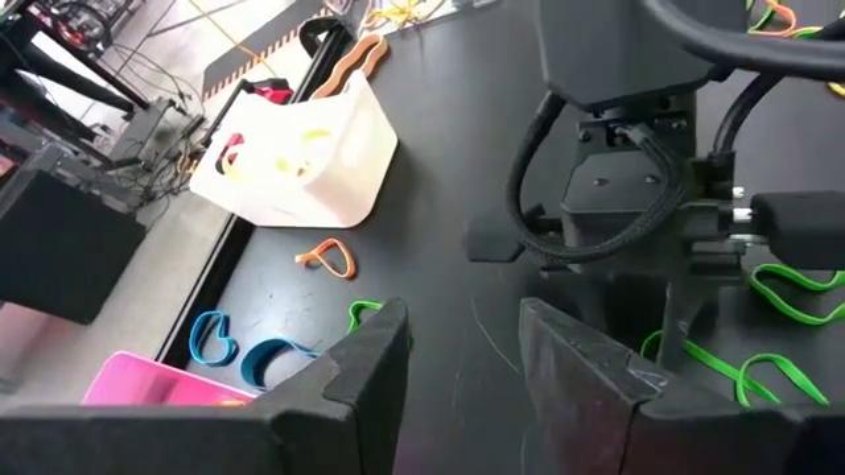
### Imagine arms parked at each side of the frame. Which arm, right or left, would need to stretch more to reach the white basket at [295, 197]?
right

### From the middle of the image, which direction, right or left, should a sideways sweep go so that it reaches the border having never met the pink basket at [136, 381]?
right

